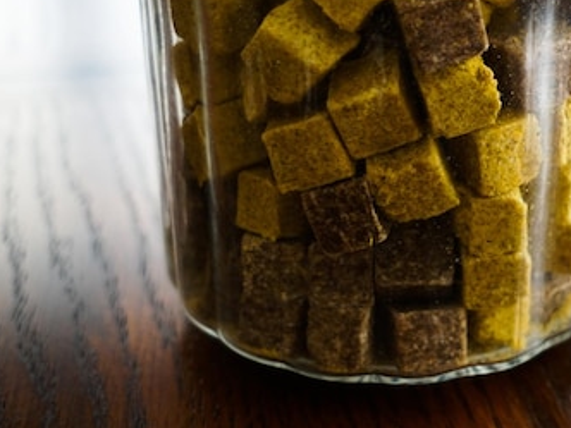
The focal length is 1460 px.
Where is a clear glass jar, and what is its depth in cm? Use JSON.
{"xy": [392, 79], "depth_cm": 24.6}
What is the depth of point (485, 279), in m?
0.260
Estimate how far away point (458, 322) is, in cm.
25.9
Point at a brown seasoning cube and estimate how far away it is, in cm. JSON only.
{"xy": [537, 64], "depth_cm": 25.7}
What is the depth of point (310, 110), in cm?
25.1
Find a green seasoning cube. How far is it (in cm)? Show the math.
Location: (296, 48)
Edge pixels: (265, 88), (325, 16)
Size in pixels = √((325 - 265)² + (88 - 16)²) = 94 px
Actual size ≈ 1.6 cm
Depth = focal length × actual size / size in pixels = 1460 × 1.6 / 94 = 24.9 cm
